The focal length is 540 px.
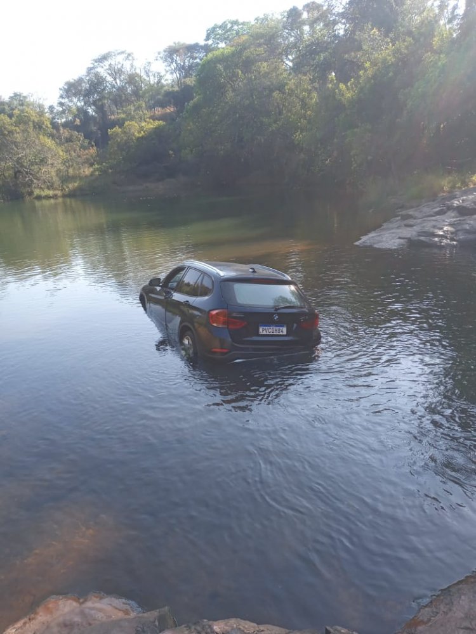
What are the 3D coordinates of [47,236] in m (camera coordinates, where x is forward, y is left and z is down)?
(30.48, 10.64, -4.53)

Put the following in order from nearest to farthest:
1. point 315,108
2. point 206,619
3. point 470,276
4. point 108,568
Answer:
point 206,619, point 108,568, point 470,276, point 315,108

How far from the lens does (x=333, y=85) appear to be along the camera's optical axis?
3838 cm

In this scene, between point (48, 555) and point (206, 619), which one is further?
point (48, 555)

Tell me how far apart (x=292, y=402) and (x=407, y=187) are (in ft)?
90.7

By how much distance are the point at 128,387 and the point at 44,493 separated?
9.35 feet

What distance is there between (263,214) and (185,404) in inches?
1113

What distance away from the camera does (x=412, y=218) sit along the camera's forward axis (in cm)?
2400

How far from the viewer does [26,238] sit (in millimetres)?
29766

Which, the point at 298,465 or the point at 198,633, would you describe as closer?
the point at 198,633

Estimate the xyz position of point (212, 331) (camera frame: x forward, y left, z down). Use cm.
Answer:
(818, 38, 22)

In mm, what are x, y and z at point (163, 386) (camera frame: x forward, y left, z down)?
(8008, 1097, 1022)

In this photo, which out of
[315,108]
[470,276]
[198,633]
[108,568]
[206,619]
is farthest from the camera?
[315,108]

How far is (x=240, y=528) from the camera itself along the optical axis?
469cm

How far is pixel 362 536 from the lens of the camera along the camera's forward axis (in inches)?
179

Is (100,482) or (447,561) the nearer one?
(447,561)

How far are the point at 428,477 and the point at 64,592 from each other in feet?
11.4

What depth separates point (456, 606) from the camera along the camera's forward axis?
11.9 feet

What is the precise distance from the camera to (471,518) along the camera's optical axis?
185 inches

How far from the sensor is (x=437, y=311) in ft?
37.3

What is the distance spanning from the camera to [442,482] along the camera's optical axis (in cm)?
530

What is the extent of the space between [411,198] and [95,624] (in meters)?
29.6

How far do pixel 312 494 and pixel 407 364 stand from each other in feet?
12.8
